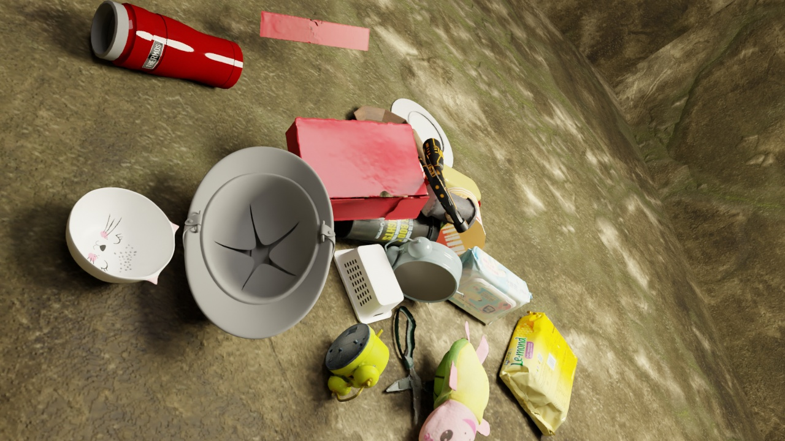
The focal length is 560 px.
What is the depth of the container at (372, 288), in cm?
92.0
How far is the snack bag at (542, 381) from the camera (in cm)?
115.9
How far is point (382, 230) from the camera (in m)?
0.946
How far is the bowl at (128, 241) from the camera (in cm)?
63.9
